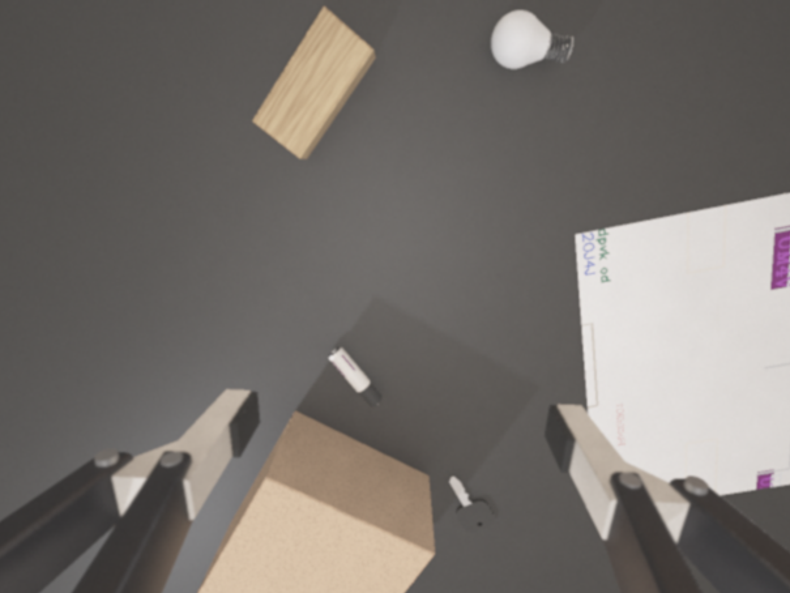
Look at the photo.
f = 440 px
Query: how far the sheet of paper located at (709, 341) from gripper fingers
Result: Around 9.6 in to the sheet of paper located at (709, 341).
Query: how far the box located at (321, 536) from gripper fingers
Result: Around 5.9 in to the box located at (321, 536).
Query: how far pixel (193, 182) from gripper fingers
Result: Around 7.7 in to pixel (193, 182).
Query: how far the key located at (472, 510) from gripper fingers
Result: Around 8.7 in to the key located at (472, 510).
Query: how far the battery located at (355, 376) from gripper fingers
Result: Around 5.7 in to the battery located at (355, 376).
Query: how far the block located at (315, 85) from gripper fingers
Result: Around 6.7 in to the block located at (315, 85).
